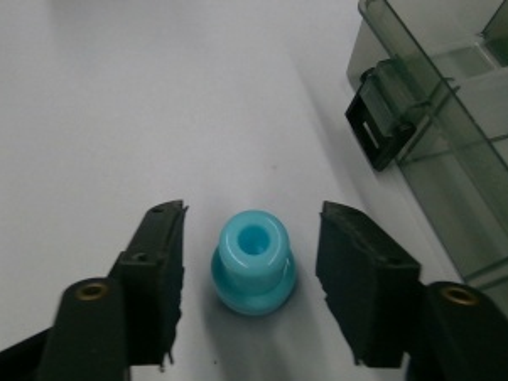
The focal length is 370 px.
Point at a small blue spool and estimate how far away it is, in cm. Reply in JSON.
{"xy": [252, 262], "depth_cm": 8.8}
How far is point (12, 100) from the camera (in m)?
0.168
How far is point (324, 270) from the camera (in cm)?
8.8
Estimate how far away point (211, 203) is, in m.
0.138
